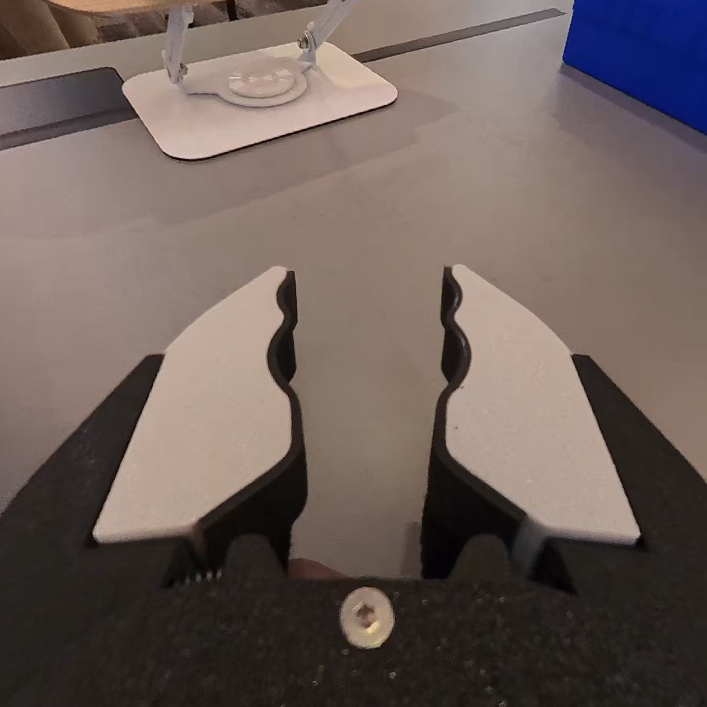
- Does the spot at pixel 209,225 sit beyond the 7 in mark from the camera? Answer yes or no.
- yes
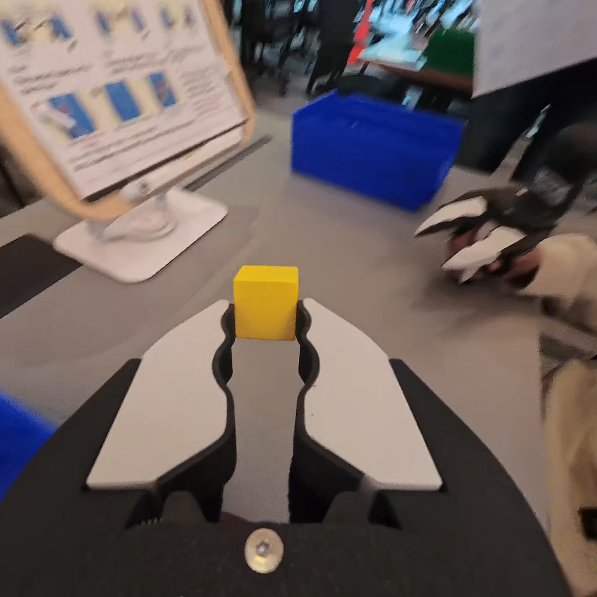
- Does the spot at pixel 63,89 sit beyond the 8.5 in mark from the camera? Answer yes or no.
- yes
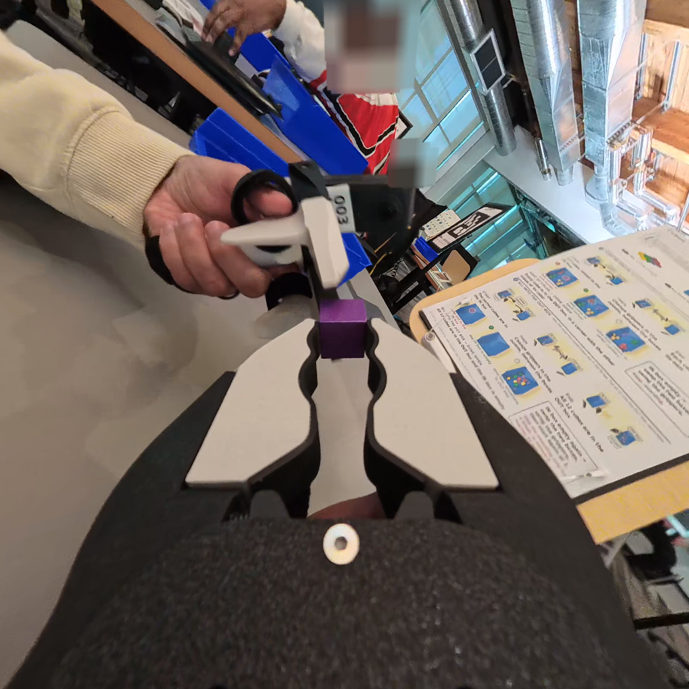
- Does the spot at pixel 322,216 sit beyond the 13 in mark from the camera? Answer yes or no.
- no
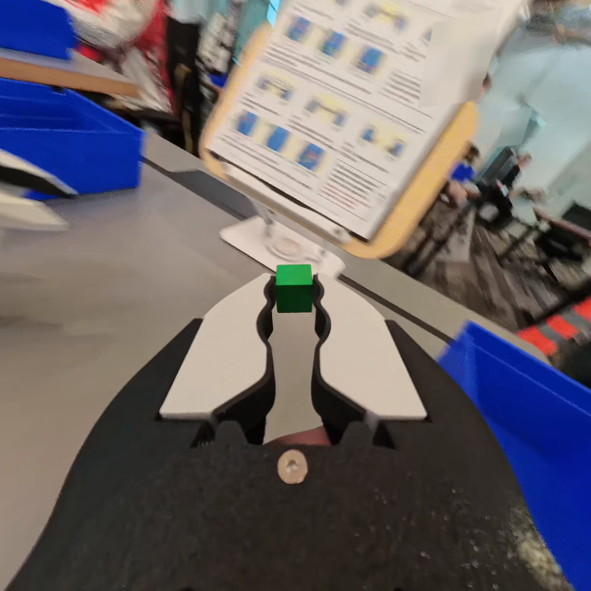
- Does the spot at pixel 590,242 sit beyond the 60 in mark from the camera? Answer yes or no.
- yes
